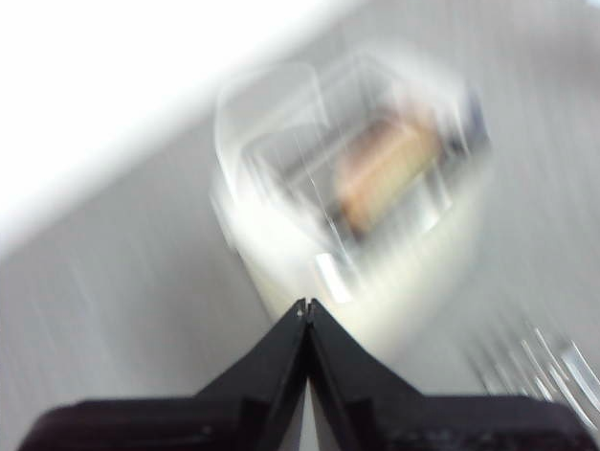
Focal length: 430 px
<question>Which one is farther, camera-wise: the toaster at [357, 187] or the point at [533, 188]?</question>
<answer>point at [533, 188]</answer>
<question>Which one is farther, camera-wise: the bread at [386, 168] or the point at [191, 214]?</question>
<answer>point at [191, 214]</answer>
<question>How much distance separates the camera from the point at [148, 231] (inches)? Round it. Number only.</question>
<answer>25</answer>
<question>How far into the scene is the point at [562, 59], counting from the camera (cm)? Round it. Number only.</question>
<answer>68</answer>
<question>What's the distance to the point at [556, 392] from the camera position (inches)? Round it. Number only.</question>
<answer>17</answer>
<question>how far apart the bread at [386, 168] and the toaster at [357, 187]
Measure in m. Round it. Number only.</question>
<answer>0.03</answer>
